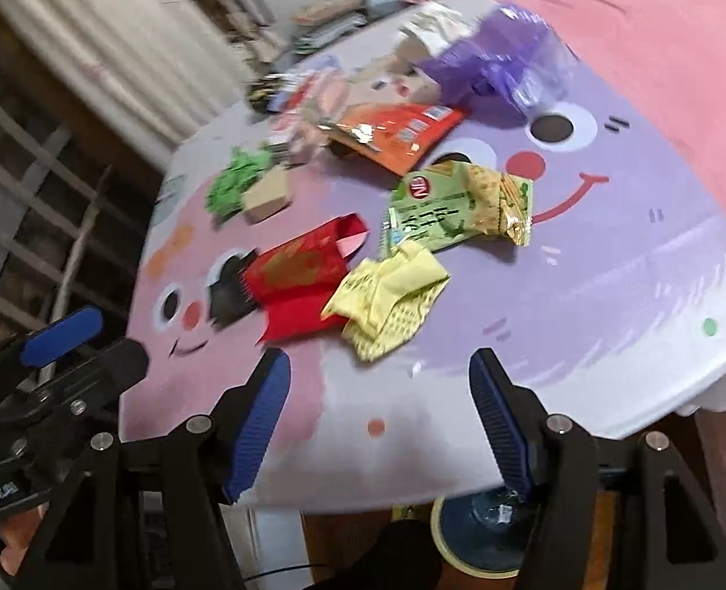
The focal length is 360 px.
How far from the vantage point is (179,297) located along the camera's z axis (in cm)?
39.8

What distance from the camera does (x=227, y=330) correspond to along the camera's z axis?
0.332m

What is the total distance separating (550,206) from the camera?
226mm

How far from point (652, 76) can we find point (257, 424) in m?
0.665

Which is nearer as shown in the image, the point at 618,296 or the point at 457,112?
the point at 618,296

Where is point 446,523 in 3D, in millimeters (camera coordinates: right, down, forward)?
(146, 432, 550)

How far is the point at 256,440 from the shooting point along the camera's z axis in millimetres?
91

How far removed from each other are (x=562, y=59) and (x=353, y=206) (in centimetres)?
24.4

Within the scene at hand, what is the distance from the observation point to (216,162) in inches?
19.86

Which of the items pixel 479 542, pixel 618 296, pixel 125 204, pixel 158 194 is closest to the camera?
pixel 618 296

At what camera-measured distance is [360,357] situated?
0.253 m

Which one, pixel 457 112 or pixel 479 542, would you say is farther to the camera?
pixel 479 542

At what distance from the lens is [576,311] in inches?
7.60

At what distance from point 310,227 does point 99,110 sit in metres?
0.662

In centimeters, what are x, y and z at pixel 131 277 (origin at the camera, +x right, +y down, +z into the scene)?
(-55.5, -2.6, 72.0)

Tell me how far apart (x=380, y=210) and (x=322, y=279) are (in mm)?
81

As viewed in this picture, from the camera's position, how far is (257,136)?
0.473 meters
